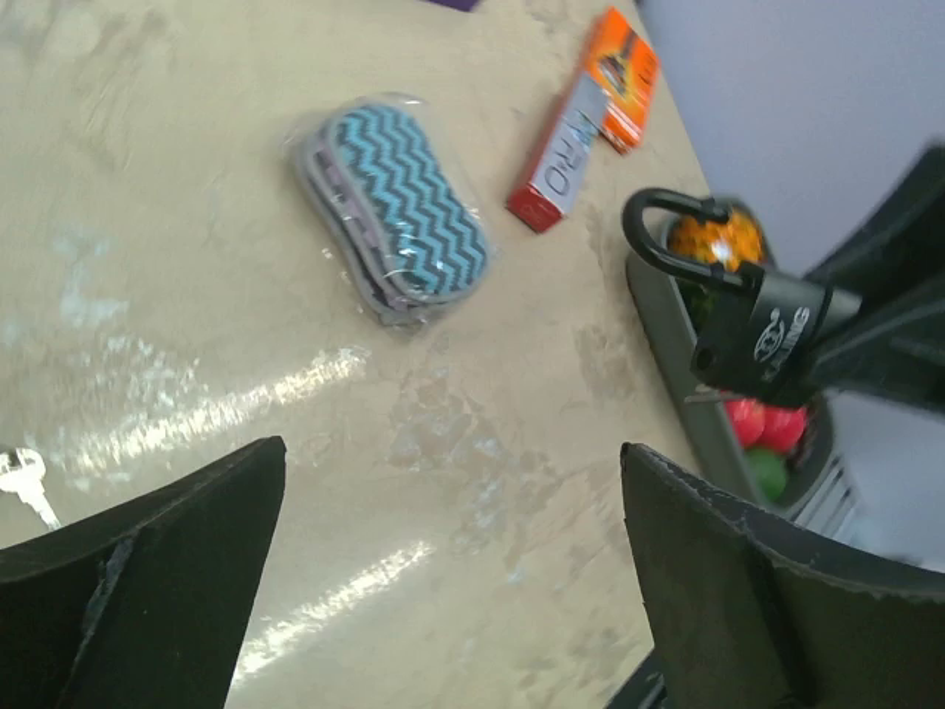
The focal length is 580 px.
jaw tips to the key at column 21, row 464 forward along the gripper's pointing direction (cm): 7
the key at column 21, row 464 lateral side vs the fingertips: left
